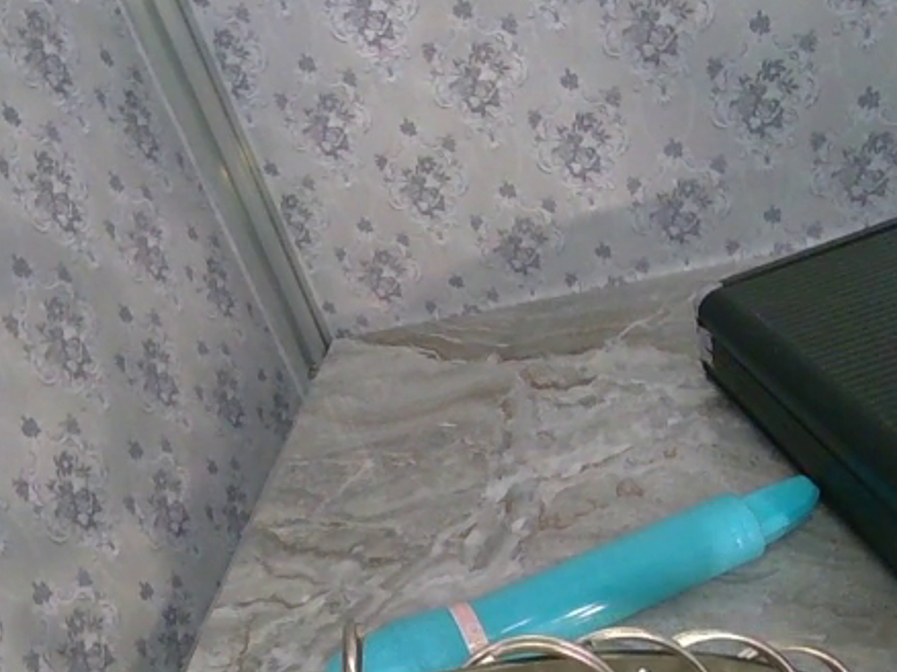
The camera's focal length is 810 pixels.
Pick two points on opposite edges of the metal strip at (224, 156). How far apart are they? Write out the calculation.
Real size: about 4.6 cm
Opposite edges: (196, 169), (249, 145)
Apparent size = sqrt((249 - 196)^2 + (169 - 145)^2) = 58 px
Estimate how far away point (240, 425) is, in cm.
62.7
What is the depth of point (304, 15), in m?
0.561
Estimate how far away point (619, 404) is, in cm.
48.6
